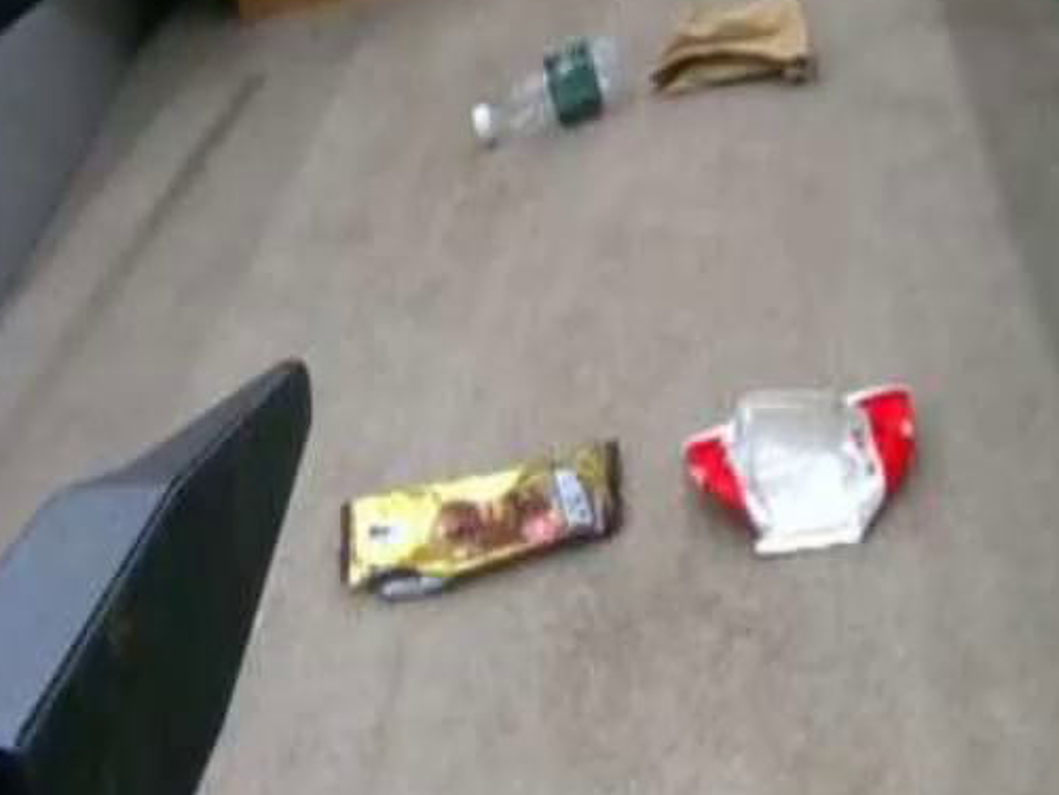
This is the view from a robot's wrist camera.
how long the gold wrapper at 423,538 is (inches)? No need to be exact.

It's 8 inches long.

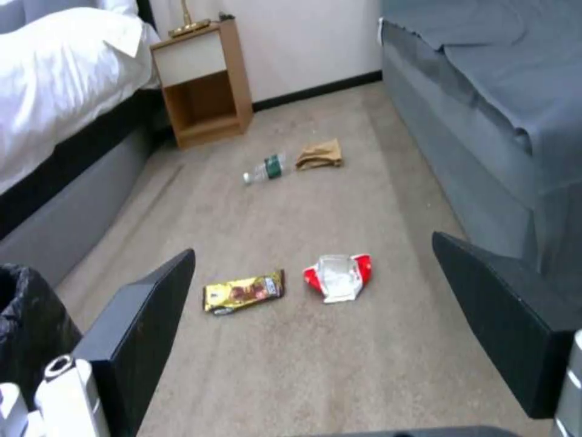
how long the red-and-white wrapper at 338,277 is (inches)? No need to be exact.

It's 6 inches long.

